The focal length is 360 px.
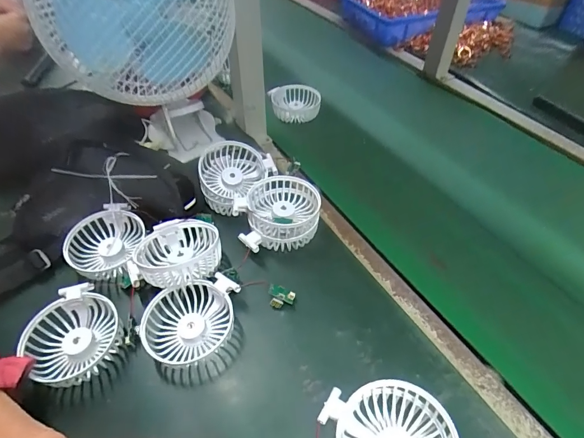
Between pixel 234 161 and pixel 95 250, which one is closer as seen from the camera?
pixel 95 250

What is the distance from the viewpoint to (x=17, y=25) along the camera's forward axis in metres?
0.816

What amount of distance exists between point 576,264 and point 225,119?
0.566 m

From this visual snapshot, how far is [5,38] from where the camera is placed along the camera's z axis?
0.824 meters

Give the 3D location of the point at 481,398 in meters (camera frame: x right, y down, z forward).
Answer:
(0.179, 0.169, 0.338)

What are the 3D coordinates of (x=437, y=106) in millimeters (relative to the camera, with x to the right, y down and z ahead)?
(312, -241, 774)

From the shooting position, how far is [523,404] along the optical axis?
0.340 m

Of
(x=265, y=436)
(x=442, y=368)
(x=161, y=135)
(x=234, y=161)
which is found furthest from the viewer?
(x=161, y=135)

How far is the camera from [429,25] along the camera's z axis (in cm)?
82.4

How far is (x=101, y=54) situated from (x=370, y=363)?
0.449 meters

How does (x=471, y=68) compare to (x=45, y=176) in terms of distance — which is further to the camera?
(x=471, y=68)

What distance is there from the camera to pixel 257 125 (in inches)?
25.33

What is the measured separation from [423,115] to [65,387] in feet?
2.576

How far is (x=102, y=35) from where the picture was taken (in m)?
0.413

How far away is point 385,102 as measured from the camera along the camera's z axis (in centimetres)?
85.4

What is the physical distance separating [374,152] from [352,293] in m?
0.292

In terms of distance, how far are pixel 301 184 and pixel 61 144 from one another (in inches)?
12.32

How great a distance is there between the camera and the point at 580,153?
59.4cm

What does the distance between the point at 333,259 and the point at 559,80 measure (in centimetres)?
106.9

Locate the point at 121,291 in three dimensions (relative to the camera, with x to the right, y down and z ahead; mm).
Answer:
(-193, 83, 418)

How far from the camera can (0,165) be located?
532mm

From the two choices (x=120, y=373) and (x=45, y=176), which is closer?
(x=120, y=373)

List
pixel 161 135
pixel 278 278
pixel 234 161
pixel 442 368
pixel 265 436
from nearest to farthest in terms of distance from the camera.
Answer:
pixel 265 436 < pixel 442 368 < pixel 278 278 < pixel 234 161 < pixel 161 135
